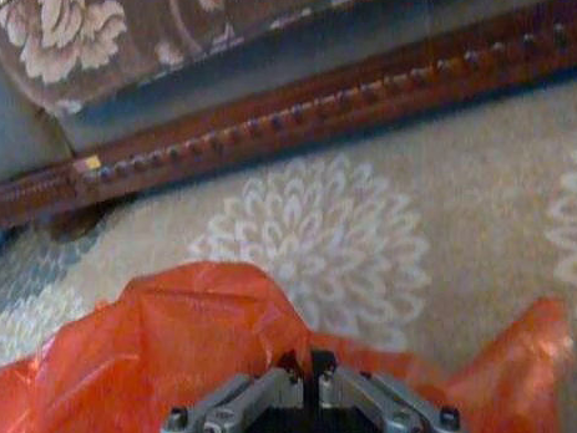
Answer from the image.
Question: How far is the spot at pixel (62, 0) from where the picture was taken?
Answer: 547mm

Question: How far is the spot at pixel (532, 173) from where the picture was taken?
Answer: 630mm

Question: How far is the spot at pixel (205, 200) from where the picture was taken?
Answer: 851mm

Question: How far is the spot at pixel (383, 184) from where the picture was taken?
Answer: 720mm

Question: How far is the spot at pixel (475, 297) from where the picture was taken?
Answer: 546mm

